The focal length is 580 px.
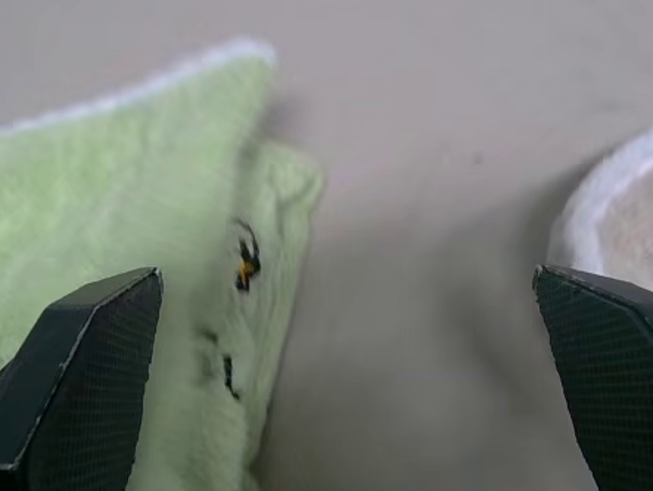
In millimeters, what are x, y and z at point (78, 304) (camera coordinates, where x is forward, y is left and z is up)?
(77, 34, -8)

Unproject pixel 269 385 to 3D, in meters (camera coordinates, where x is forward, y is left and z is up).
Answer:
(0.155, 0.015, -0.037)

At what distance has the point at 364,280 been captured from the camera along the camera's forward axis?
0.170 meters

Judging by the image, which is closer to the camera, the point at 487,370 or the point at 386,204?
the point at 487,370

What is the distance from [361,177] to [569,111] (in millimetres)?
68

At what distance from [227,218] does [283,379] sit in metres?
0.047

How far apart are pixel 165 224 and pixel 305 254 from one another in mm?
50

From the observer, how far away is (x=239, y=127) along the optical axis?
0.163 metres

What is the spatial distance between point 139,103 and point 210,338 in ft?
0.268

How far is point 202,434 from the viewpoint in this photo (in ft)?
0.377

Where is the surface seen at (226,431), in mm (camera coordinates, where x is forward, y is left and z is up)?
(119, 21, -38)

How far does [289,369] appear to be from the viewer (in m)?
0.158

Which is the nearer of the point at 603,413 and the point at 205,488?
the point at 603,413

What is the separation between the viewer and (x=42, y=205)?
154 millimetres

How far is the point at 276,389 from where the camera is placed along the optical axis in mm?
156

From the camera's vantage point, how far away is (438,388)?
0.144 meters

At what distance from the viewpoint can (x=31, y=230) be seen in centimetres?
14.2

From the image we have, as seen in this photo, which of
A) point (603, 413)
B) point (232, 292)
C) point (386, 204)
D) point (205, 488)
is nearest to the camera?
point (603, 413)

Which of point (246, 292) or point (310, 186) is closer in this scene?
point (246, 292)

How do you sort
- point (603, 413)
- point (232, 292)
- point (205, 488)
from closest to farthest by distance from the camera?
point (603, 413)
point (205, 488)
point (232, 292)

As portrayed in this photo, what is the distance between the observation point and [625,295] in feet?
0.272

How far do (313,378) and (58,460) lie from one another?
97mm
